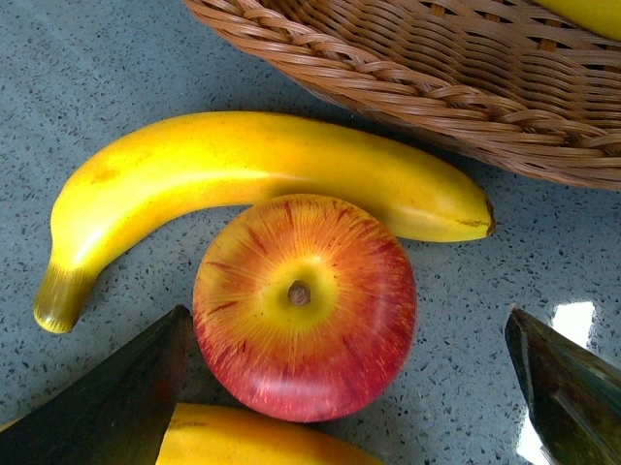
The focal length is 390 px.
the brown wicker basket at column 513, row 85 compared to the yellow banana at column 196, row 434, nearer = The yellow banana.
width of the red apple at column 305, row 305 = 6.6 cm.
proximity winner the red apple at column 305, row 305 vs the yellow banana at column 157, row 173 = The red apple.
